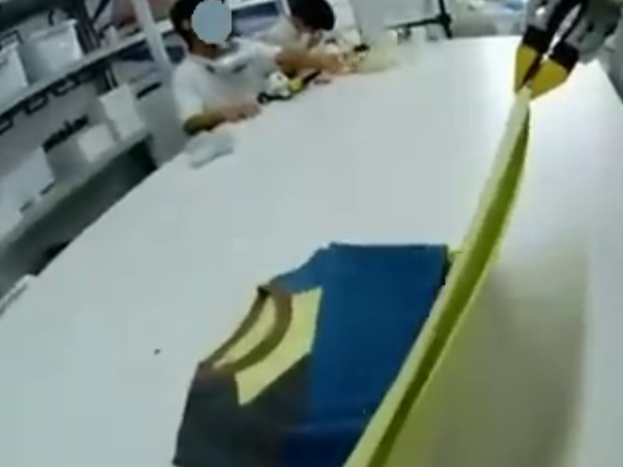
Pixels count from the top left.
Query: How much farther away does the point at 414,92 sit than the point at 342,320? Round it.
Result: 66 centimetres
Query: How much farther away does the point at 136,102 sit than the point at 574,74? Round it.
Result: 133 centimetres
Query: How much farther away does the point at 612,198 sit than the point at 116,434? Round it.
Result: 9 centimetres
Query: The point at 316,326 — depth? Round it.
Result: 42 centimetres
